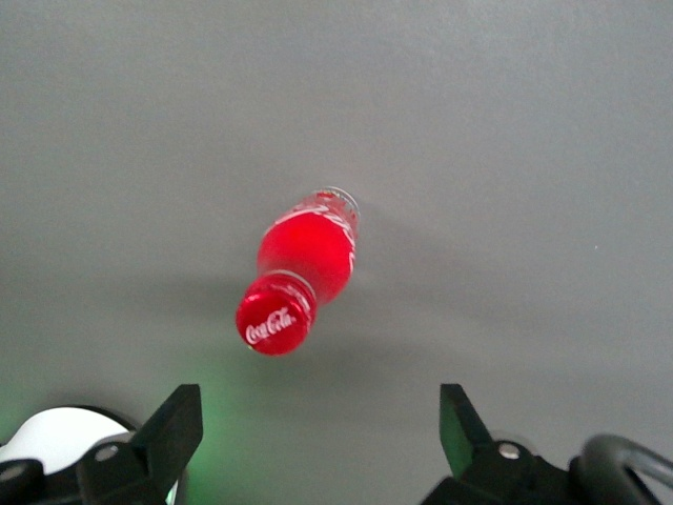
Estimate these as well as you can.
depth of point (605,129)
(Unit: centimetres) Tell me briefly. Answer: In this image, the depth of point (605,129) is roughly 29.2 centimetres.
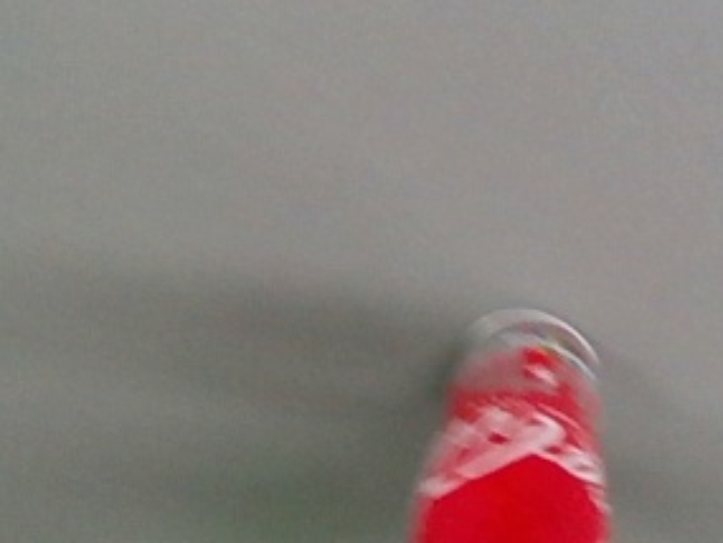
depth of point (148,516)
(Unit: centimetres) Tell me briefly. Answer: In this image, the depth of point (148,516) is roughly 40.1 centimetres.
